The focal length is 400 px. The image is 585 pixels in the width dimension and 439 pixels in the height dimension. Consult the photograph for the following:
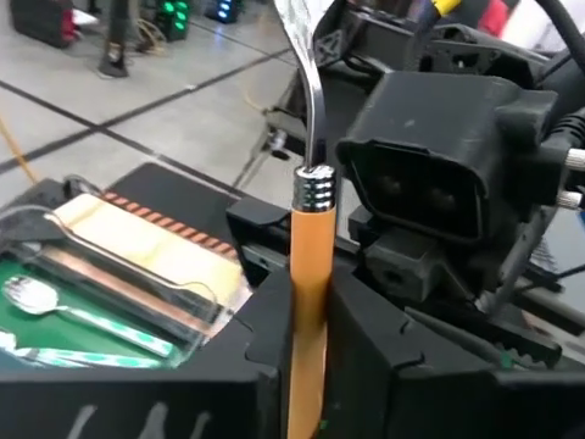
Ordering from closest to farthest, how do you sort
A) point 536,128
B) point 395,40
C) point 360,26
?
1. point 536,128
2. point 395,40
3. point 360,26

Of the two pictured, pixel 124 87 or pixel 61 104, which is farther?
pixel 124 87

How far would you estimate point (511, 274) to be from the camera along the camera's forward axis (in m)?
0.153

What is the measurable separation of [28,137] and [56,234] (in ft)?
6.553

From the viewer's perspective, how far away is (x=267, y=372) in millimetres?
56

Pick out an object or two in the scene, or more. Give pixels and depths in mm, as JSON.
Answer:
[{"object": "orange-handled metal spoon", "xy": [310, 281], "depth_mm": 96}]

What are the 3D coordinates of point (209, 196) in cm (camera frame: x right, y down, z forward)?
(-46.9, -12.6, 218.6)

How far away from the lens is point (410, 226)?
14.5 centimetres

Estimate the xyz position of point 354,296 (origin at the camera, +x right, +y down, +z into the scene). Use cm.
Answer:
(1.3, 1.7, 8.6)

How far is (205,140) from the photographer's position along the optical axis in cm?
270.5

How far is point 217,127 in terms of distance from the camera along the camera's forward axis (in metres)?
2.942

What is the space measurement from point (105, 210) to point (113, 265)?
0.135 m

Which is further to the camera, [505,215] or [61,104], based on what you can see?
[61,104]

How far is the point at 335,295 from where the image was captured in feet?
0.293

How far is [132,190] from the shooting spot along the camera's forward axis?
2.010 m

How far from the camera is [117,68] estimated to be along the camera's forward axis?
3096 millimetres

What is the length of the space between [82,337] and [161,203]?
166.3 centimetres

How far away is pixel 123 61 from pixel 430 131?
11.593 ft
